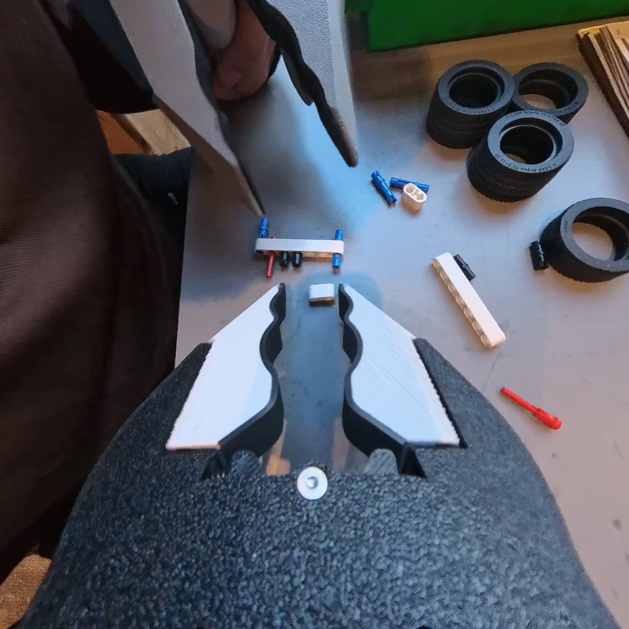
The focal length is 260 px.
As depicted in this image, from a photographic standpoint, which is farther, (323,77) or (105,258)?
(105,258)

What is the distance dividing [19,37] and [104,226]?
0.294 feet

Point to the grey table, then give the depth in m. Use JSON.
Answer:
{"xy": [419, 288], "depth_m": 0.151}

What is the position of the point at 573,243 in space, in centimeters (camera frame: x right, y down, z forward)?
(13.0, -3.6, 13.3)

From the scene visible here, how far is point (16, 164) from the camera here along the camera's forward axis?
0.130 metres

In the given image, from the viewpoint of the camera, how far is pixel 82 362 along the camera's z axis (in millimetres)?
158

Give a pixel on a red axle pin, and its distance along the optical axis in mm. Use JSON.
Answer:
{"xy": [531, 408], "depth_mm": 126}

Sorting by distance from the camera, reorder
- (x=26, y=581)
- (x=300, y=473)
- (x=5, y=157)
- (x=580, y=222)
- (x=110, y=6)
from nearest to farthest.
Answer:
(x=300, y=473) < (x=110, y=6) < (x=5, y=157) < (x=580, y=222) < (x=26, y=581)

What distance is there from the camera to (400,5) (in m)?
0.170

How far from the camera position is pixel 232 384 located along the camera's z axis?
7.8 centimetres

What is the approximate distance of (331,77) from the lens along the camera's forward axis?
11.2 cm

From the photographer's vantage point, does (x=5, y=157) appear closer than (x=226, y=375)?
No

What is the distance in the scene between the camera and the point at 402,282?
15.3cm

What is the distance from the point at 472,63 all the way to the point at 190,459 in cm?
24.0

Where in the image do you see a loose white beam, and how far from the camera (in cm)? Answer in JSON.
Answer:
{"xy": [468, 301], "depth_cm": 13.9}

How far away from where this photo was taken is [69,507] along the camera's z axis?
0.200m

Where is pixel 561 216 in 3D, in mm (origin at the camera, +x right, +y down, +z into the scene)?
(129, -51, 138)

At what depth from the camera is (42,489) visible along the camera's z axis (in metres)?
0.152

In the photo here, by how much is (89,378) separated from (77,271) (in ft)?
0.211

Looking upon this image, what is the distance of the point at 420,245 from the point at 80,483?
27.2 centimetres
